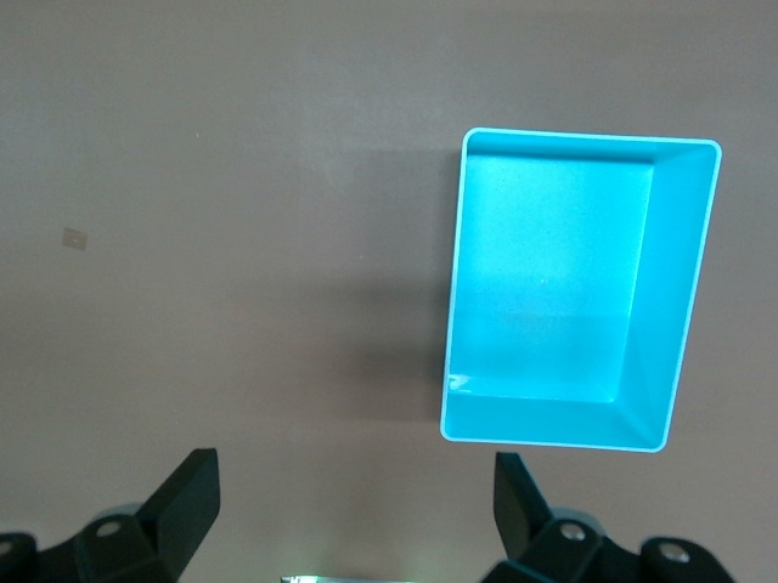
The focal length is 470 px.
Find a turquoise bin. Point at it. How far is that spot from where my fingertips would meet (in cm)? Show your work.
Where the fingertips would meet: pixel (361, 464), depth ≈ 16.4 cm
Turquoise bin: pixel (581, 227), depth ≈ 54.6 cm
Ahead = object depth - fingertip depth = 54.6 - 16.4 = 38.2 cm
Right of the fingertips ≈ 23.2 cm
Down from the fingertips ≈ -13.6 cm
Total distance = sqrt(ahead^2 + right^2 + down^2) = sqrt(38.2^2 + 23.2^2 + (-13.6)^2) = 46.7 cm
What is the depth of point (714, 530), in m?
0.616
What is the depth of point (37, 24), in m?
0.524
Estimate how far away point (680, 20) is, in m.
0.500
